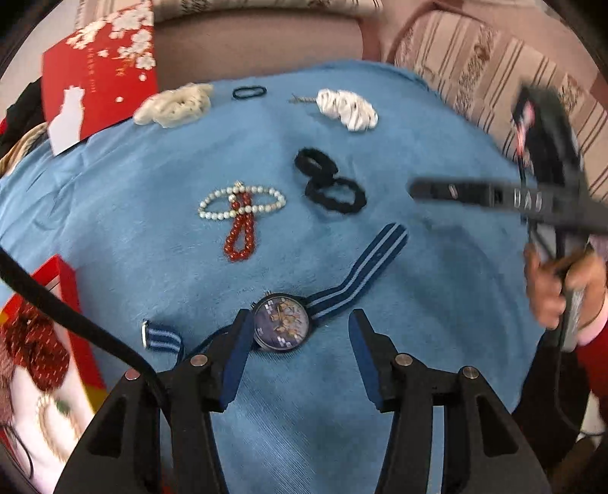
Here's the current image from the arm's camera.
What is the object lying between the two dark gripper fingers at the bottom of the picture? It is a wristwatch with a round dark face and a striped strap.
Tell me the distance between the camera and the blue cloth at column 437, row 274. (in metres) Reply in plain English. The distance from the camera to the blue cloth at column 437, row 274 is 0.188m.
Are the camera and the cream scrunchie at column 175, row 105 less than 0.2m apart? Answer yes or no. no
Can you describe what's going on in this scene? A watch, beaded bracelets and several hair ties are spread out on a blue cloth, with a red floral card or bag behind them. Black gripper fingers reach in from the bottom, and a hand on the right holds another dark gripper-like device.
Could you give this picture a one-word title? Accessories
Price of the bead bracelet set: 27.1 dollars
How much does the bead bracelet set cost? The bead bracelet set costs 27.1 dollars.
